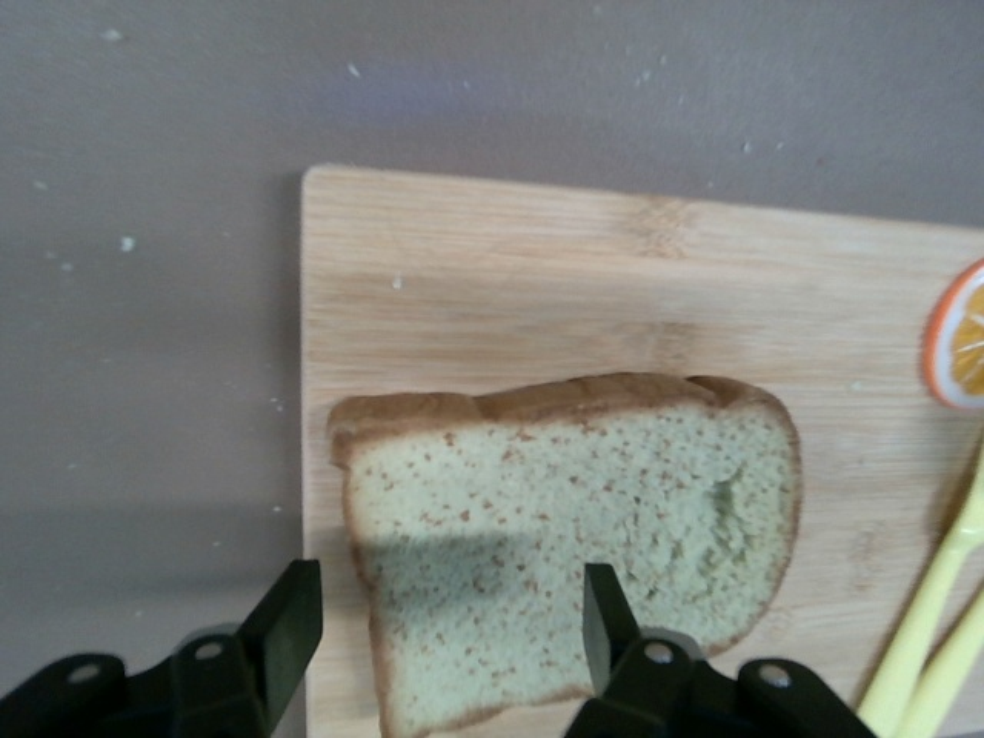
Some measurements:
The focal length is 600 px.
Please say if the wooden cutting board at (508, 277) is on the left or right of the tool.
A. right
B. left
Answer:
A
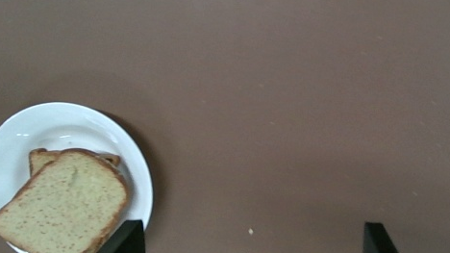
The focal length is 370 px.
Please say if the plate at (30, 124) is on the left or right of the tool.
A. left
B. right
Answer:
A
